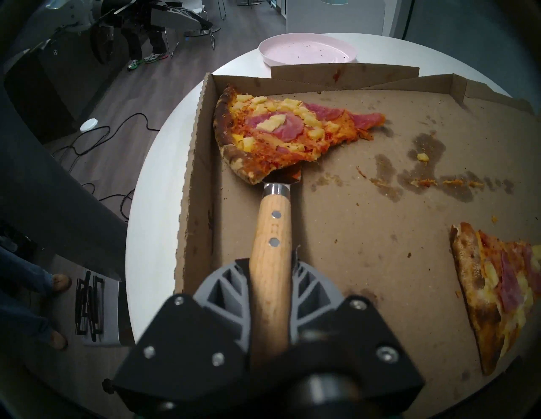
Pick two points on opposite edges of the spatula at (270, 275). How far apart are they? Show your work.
Actual size ≈ 2.0 cm
Endpoints: (249, 275), (291, 276)
Size in the image = √((291 - 249)² + (276 - 275)²) = 42 px
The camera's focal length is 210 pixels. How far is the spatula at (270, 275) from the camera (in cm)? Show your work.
Depth = focal length · actual size / size in the image = 210 · 2.0 / 42 = 10.0 cm
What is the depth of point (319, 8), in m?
0.730
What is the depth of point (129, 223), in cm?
19.3
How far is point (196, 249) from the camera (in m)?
0.142
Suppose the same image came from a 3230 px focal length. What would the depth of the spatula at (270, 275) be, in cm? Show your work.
Depth = focal length · actual size / size in the image = 3230 · 2.0 / 42 = 153.8 cm
